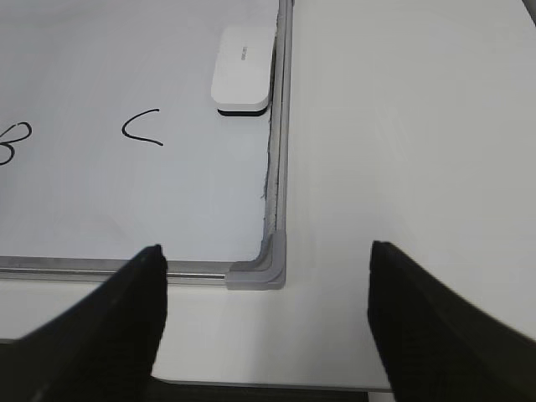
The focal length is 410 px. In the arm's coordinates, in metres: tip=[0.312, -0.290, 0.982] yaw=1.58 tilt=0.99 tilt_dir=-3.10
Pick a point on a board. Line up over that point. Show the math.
Board: pixel (201, 184)
Where the gripper would land: (275, 376)
Error right in the picture ≈ -0.068 m
Error up in the picture ≈ 0.173 m
Picture right, in the arm's axes = (cos(yaw), sin(yaw)) = (cos(1.58), sin(1.58)) = (-0.009, 1.000)
Picture up, in the arm's axes = (-sin(yaw), cos(yaw)) = (-1.000, -0.009)
Move = error right × picture right + error up × picture up = -0.068 × (-0.009, 1.000) + 0.173 × (-1.000, -0.009) = (-0.172, -0.070) m
Goal = tip + move = (0.312, -0.290) + (-0.172, -0.070) = (0.140, -0.360) m
Distance to move = √((-0.172)² + (-0.070)²) = 0.186 m
Lined up already (within 0.02 m)? 0.186 ≥ 0.02, so no
